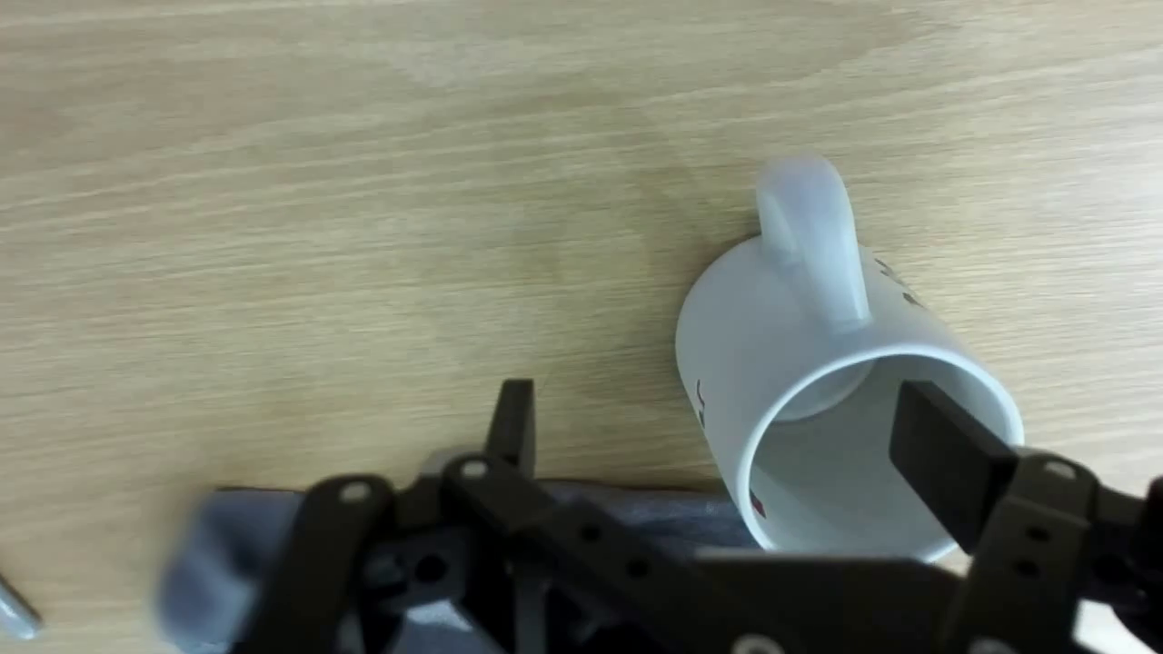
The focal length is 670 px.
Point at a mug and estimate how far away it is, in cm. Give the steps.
Position in the image: (753, 318)
Endpoints: (719, 257), (947, 551)
Span in pixels = √((947 − 719)² + (551 − 257)²) = 372 px
Physical span ≈ 13.1 cm
Depth = focal length × physical span / span in pixels = 670 × 13.1 / 372 = 23.6 cm
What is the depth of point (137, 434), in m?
0.32
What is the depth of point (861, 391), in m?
0.29
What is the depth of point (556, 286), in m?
0.29
